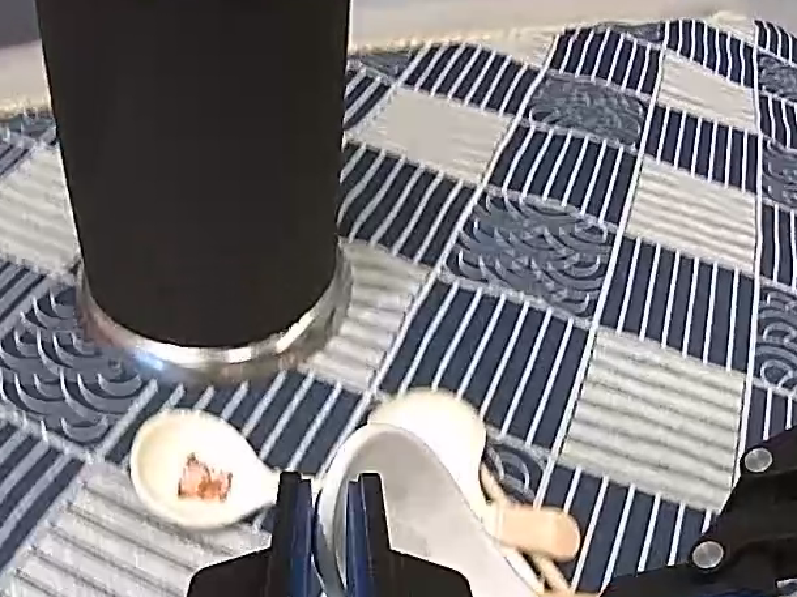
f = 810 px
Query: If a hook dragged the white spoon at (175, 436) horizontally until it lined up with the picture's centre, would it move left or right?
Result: right
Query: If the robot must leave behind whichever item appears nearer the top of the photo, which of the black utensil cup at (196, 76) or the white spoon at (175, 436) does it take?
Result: the white spoon
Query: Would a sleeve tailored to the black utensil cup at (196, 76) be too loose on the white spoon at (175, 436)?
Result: yes
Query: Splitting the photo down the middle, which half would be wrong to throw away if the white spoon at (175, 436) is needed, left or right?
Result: left
